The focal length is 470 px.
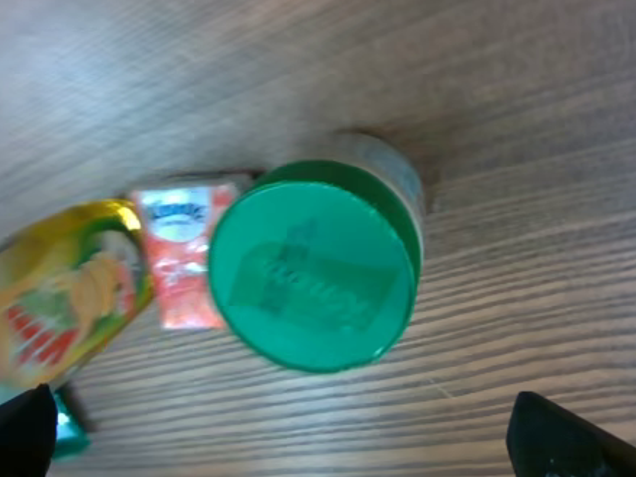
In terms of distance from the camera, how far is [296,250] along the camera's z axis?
0.458 feet

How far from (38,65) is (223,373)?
195mm

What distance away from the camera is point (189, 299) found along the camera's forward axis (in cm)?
22.5

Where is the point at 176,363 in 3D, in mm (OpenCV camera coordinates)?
(-87, 76, 279)

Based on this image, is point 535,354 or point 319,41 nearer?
point 319,41

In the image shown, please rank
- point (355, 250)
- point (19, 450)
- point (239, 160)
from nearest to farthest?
point (19, 450) < point (355, 250) < point (239, 160)

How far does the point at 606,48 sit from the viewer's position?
0.17 metres

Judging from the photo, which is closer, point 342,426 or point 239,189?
point 239,189

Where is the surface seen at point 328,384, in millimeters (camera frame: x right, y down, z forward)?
(5, 80, 258)

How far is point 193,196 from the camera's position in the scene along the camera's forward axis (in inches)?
8.03

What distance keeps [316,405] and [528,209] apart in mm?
152

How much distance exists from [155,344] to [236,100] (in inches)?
6.12

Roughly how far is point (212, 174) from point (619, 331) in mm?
196

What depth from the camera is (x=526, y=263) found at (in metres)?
0.21

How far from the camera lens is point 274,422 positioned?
0.28 meters

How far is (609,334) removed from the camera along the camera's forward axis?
0.698 feet

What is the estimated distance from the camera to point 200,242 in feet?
0.69

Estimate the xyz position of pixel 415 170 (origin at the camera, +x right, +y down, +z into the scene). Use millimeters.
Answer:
(40, -28, 200)

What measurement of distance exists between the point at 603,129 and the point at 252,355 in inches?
7.73

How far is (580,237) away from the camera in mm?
201

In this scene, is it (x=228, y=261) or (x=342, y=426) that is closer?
(x=228, y=261)

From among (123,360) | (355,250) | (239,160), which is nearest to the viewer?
(355,250)

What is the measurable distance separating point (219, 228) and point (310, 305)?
0.120 feet
